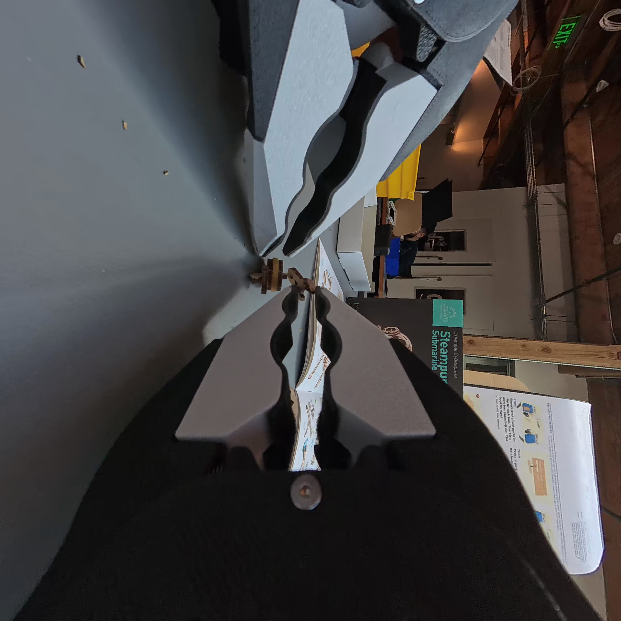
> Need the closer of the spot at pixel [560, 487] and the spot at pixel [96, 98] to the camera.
The spot at pixel [96, 98].
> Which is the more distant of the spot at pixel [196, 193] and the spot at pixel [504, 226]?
The spot at pixel [504, 226].
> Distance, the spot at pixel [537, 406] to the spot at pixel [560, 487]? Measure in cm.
14.0 cm.
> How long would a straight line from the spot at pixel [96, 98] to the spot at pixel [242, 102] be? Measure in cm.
8.4 cm.
